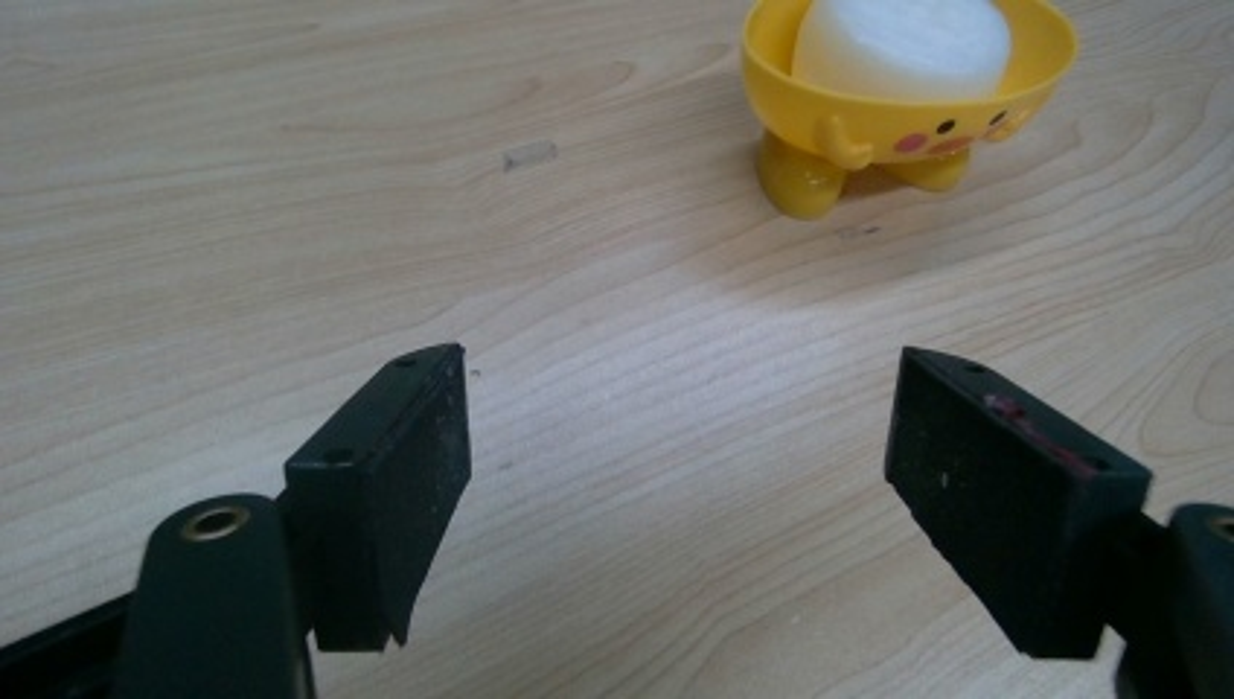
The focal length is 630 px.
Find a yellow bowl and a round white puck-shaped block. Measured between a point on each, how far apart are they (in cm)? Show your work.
Yellow bowl: at (836, 132), depth ~ 19.4 cm
Round white puck-shaped block: at (892, 50), depth ~ 19.0 cm
Difference across the image ~ 2.8 cm
Depth difference = 19.4 - 19.0 = 0.4 cm
Total distance = sqrt(difference across the image**2 + depth difference**2) = sqrt(2.8**2 + 0.4**2) = 2.8 cm
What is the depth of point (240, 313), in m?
0.186
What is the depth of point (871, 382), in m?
0.201
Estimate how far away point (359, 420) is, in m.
0.075
